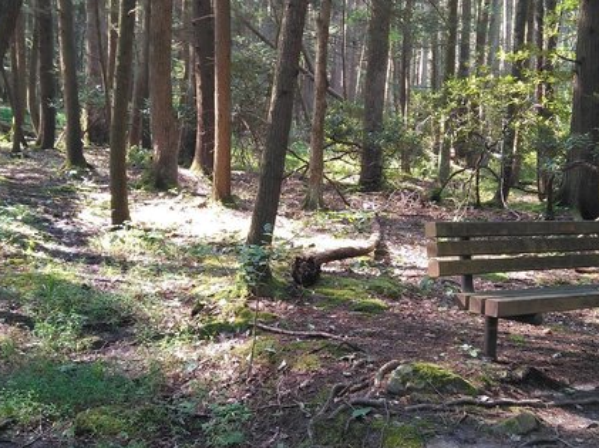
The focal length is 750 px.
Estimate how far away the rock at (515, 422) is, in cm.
474.2
